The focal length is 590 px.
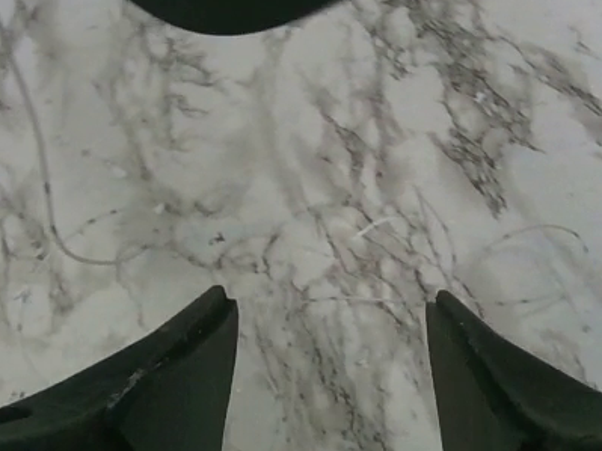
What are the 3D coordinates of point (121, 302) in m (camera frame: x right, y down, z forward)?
(-0.105, 0.045, 0.359)

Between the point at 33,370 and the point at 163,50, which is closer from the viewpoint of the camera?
the point at 33,370

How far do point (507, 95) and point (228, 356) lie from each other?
0.31m

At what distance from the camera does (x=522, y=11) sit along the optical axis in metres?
0.42

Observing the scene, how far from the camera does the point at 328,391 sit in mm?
318

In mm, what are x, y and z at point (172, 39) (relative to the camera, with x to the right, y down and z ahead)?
(-94, -137, 448)

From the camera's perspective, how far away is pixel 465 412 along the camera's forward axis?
10.4 centimetres

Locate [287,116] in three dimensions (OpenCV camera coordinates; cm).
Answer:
(-0.9, -7.3, 40.4)

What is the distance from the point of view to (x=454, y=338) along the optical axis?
0.12 metres

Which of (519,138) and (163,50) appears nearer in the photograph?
(519,138)

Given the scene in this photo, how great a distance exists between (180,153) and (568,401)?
354 mm

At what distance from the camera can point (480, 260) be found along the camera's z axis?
34.0 centimetres

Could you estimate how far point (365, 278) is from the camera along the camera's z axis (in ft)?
1.13

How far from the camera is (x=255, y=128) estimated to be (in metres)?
0.40

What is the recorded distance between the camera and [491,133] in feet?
1.24

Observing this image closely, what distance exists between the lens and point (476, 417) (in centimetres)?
9.3

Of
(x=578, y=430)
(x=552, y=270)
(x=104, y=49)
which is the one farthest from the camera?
(x=104, y=49)

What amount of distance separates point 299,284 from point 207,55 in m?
0.19

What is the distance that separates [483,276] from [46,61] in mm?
352

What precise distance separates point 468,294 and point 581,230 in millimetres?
81

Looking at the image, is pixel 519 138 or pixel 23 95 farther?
pixel 23 95

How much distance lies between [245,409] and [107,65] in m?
0.27

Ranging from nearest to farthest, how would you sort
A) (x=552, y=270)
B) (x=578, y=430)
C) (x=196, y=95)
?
1. (x=578, y=430)
2. (x=552, y=270)
3. (x=196, y=95)
